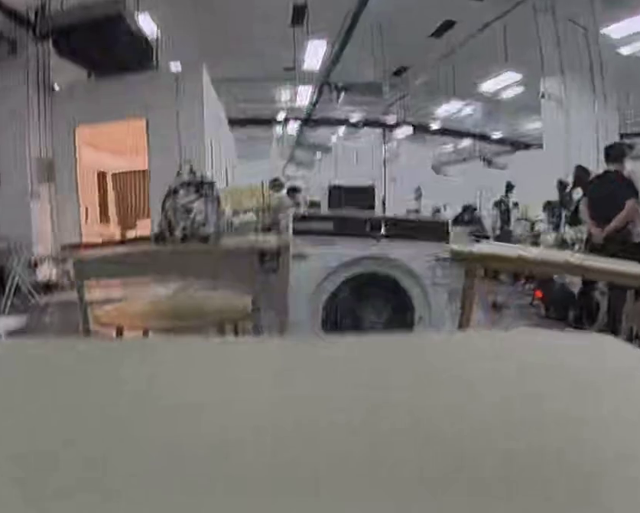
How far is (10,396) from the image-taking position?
551 millimetres

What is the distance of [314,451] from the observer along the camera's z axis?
1.586 feet

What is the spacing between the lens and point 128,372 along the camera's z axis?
713 millimetres

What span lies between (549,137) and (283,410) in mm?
7318

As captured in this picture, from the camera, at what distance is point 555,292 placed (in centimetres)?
399.0

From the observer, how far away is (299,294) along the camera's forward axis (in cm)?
153.7

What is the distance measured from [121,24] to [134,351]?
5271mm

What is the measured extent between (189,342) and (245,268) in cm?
73.4

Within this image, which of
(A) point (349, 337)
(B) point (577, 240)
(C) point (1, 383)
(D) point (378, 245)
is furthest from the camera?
(B) point (577, 240)

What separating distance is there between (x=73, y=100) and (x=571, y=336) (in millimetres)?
6941

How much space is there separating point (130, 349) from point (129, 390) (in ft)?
0.80

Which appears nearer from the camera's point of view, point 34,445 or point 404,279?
point 34,445

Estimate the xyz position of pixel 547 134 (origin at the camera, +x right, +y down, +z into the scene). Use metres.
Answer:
(3.657, -2.125, 6.506)

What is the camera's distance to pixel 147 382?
0.67 meters

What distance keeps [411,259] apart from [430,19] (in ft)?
29.99

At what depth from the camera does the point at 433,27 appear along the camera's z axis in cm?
909.7

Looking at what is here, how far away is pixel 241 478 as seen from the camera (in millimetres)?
413

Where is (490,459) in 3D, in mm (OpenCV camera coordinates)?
(224, 234, 484)

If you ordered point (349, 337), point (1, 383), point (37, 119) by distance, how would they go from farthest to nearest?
point (37, 119) > point (349, 337) > point (1, 383)

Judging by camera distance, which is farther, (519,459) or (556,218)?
(556,218)

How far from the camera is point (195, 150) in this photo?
6235mm

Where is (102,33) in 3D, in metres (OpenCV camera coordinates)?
(-2.433, -2.958, 4.655)

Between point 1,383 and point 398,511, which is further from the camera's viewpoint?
point 1,383
